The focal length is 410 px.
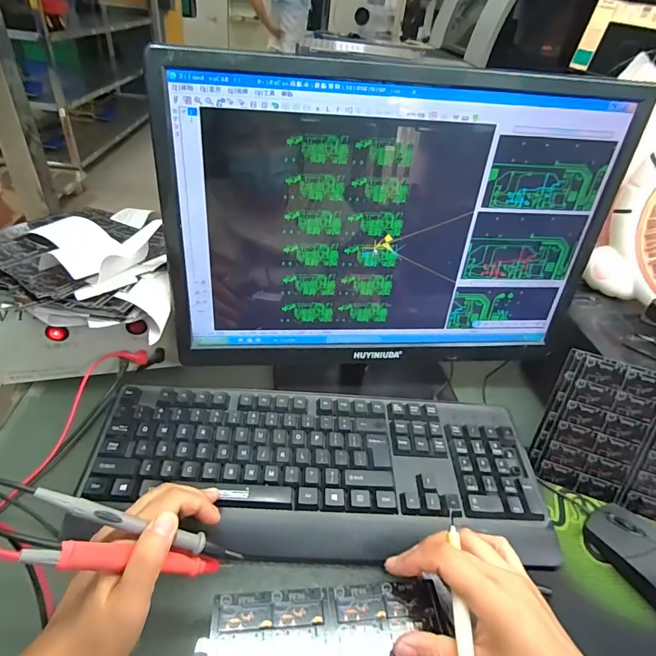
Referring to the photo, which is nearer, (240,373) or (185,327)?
(185,327)

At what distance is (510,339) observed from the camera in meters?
0.494

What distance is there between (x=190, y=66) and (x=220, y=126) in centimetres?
50.0

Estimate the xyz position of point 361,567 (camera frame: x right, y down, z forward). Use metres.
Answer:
(0.029, 0.210, 0.367)

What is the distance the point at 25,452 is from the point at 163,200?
322 mm

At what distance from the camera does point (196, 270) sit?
0.391 metres

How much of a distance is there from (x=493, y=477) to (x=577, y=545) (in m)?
0.097

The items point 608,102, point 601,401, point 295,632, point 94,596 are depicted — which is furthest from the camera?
point 601,401

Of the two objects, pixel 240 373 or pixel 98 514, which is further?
pixel 240 373

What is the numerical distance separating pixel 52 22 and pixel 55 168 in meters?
0.700

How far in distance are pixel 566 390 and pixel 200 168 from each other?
42.2 cm

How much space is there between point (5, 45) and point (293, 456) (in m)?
0.499

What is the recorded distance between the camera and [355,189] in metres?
0.375

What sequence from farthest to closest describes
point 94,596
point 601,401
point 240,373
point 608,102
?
1. point 240,373
2. point 601,401
3. point 608,102
4. point 94,596

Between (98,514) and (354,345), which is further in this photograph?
(354,345)

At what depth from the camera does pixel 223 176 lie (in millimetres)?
810

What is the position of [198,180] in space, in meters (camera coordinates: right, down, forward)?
(-0.114, -0.130, 0.348)

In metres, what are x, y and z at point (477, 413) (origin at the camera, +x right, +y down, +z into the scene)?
(0.169, 0.096, 0.472)

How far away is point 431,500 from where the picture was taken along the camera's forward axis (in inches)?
15.37

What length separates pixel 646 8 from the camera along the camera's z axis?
5.599 feet

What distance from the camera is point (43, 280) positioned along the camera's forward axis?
36.8cm

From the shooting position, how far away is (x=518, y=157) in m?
0.380

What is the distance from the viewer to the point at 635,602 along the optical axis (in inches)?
14.78
